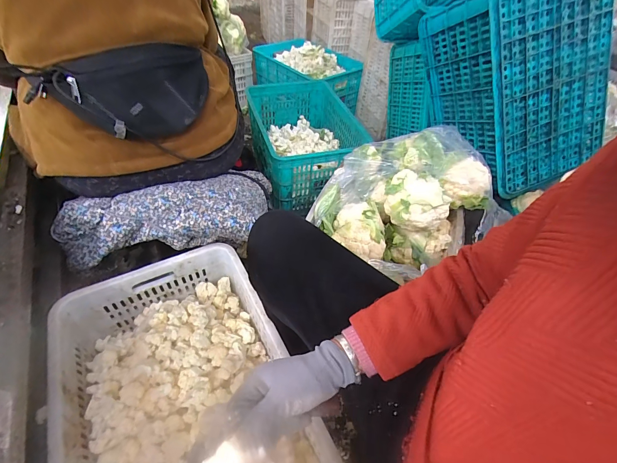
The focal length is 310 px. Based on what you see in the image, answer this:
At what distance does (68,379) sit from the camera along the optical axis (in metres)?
0.53

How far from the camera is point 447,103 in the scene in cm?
91.7

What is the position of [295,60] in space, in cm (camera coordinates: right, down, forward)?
(-6.9, -91.4, 166.1)

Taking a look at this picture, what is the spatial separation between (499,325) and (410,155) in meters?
0.73

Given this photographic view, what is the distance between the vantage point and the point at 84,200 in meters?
0.65

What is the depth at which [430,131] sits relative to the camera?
2.725ft

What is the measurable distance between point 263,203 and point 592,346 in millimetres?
674

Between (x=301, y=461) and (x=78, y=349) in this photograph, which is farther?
(x=78, y=349)

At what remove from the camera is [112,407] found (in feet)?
1.72

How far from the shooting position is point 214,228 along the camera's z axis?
62.0cm

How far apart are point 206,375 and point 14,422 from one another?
0.27 metres

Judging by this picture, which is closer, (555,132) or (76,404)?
(76,404)

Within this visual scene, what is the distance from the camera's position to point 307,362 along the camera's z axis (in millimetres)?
336

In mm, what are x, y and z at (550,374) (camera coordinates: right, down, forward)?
(118, 70, 152)

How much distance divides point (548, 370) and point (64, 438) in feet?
2.03

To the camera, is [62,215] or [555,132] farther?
[555,132]

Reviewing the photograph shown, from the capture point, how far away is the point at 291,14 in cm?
233.8

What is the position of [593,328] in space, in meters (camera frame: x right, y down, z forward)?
(0.133, 0.045, 0.145)

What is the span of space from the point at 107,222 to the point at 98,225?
1.30 inches

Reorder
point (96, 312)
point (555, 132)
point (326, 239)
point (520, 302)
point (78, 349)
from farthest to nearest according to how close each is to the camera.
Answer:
point (555, 132) → point (96, 312) → point (78, 349) → point (326, 239) → point (520, 302)

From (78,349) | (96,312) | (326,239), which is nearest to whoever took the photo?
(326,239)

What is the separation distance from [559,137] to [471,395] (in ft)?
2.97

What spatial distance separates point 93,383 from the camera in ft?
1.93
